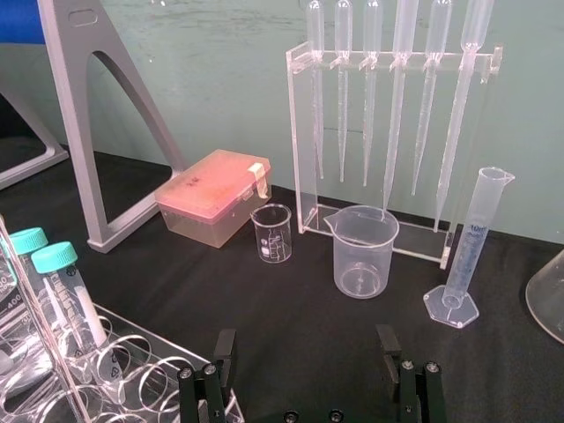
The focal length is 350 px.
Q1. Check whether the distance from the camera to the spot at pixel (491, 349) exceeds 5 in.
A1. Yes

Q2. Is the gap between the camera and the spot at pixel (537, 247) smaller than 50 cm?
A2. Yes

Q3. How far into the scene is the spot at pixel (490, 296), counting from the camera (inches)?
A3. 12 in

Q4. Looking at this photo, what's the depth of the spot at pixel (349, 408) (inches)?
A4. 9 in

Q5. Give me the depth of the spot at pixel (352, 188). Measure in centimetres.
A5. 71 cm

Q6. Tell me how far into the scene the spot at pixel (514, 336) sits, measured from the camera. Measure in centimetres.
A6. 27 cm

